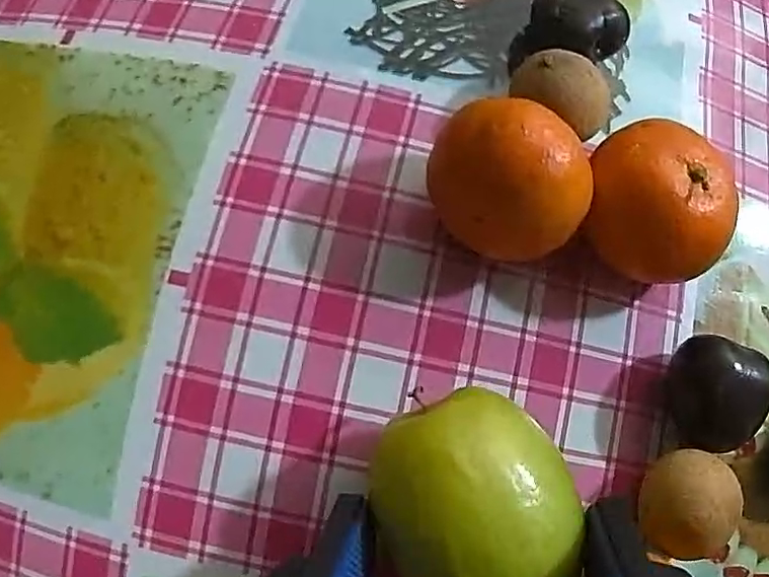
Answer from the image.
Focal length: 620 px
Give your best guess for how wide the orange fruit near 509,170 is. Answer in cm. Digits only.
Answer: 3.5
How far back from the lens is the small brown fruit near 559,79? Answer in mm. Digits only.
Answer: 138
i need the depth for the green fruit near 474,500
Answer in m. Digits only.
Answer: 0.105
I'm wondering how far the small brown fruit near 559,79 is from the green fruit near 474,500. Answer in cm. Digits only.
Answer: 9.8
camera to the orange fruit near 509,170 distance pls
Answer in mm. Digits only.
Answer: 121
